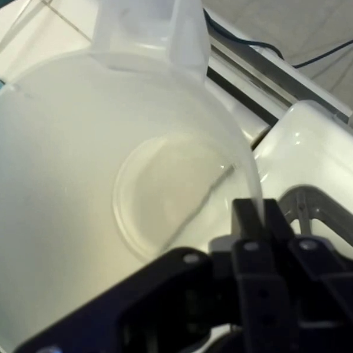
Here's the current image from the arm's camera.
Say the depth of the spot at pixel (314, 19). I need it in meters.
I'd estimate 1.275 m.
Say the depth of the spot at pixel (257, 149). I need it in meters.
I'd estimate 0.362 m.
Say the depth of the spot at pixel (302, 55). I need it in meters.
I'd estimate 1.278 m.
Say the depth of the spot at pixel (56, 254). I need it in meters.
I'd estimate 0.219 m.
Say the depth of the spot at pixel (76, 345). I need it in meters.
I'd estimate 0.089 m.
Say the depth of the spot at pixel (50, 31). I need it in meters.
I'd estimate 0.445 m.
